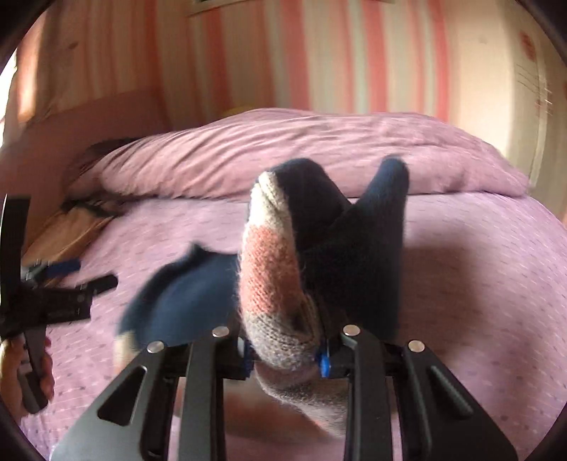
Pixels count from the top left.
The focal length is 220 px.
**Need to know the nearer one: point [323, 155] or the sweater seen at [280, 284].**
The sweater seen at [280, 284]

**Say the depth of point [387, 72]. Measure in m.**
Around 1.043 m

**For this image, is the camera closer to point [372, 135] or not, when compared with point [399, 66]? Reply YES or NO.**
YES

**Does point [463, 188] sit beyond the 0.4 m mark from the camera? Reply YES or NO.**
YES

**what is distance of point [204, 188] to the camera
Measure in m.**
Around 0.572 m

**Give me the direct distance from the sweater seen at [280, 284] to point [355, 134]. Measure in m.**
Around 0.659 m

